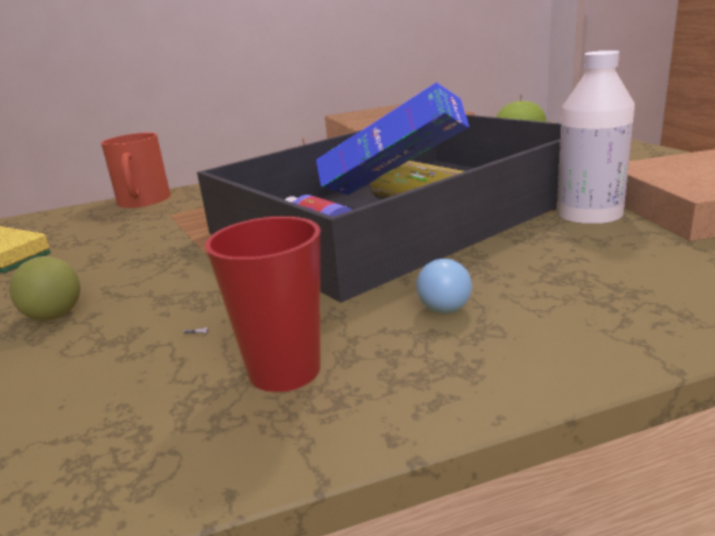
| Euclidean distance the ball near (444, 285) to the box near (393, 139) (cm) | 24.1 |
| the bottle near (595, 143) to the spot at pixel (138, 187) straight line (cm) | 58.4 |
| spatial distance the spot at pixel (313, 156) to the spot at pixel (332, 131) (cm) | 188.7 |
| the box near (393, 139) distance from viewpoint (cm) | 62.6 |
